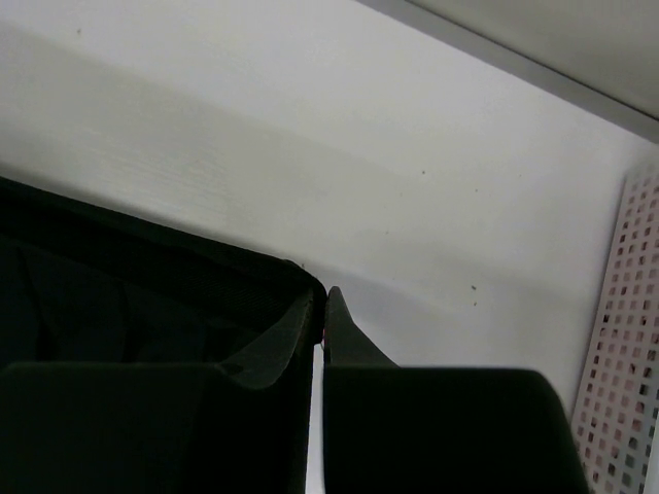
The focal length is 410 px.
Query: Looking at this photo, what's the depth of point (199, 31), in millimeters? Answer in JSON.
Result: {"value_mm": 277}
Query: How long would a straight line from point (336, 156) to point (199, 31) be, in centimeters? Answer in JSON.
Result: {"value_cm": 12.8}
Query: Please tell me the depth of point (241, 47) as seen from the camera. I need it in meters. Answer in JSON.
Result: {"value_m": 0.282}
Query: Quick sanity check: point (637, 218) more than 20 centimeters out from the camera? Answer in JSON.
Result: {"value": true}
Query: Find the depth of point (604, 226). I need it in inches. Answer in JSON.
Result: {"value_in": 12.9}
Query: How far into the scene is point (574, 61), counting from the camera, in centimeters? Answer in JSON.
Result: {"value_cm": 33.7}
